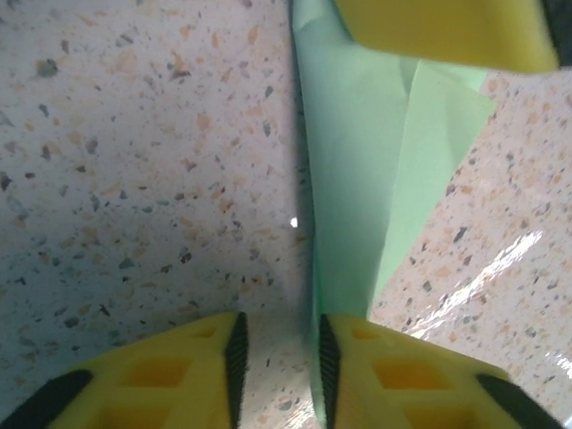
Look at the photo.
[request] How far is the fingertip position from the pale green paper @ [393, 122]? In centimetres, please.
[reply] 5.6 cm.
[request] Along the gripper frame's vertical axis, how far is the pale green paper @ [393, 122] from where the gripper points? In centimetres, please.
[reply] 4.5 cm up.
